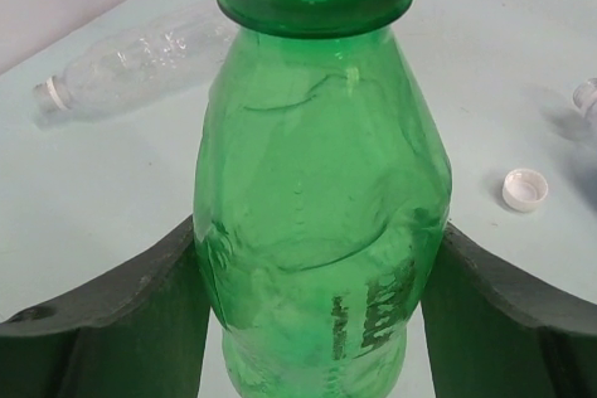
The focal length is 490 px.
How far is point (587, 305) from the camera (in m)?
0.08
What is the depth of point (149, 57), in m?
0.45
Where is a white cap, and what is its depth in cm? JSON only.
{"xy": [524, 184], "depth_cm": 37.7}
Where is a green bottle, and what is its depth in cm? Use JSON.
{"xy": [323, 178], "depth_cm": 8.7}
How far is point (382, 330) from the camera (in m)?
0.11
